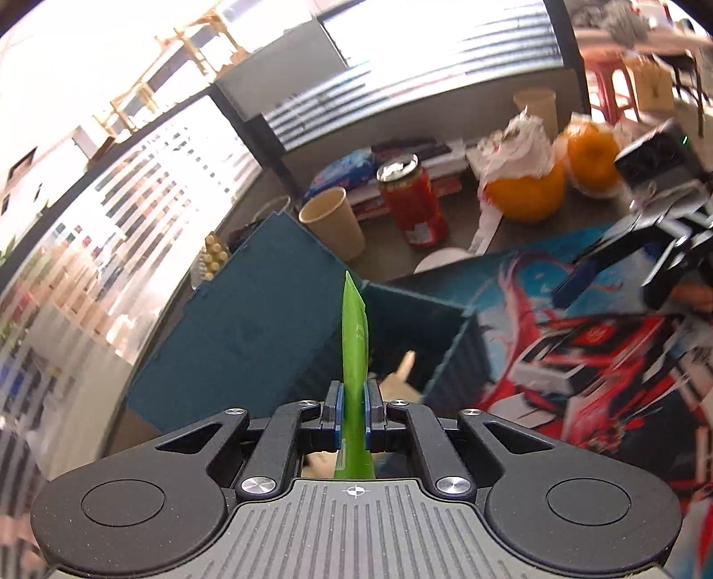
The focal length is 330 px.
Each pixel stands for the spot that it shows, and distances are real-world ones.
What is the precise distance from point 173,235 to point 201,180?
0.124 meters

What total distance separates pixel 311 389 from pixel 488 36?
0.596 meters

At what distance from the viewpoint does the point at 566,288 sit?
0.241 metres

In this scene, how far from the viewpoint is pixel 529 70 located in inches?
16.14

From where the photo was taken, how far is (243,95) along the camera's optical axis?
53.8 cm

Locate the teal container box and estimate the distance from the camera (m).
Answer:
(268, 321), 0.265 m

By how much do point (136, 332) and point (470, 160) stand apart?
1.778ft

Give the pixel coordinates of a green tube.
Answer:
(354, 348)

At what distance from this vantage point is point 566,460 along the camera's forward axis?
0.059m

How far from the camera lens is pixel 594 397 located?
22.7cm

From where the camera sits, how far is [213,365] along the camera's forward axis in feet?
0.796

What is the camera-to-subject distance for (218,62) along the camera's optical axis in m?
2.585

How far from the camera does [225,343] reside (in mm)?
248

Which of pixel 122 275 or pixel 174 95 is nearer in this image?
pixel 122 275

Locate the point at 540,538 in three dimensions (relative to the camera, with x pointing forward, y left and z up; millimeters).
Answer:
(38, -29, -37)

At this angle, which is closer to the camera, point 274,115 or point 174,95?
point 274,115

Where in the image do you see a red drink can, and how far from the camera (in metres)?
(412, 205), 0.395 metres

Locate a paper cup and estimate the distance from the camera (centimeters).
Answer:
(332, 223), 45.7 centimeters

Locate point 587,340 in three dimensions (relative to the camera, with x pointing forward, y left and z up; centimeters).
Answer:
(26.1, -21.7, -3.1)

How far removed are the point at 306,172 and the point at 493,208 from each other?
1.386 feet
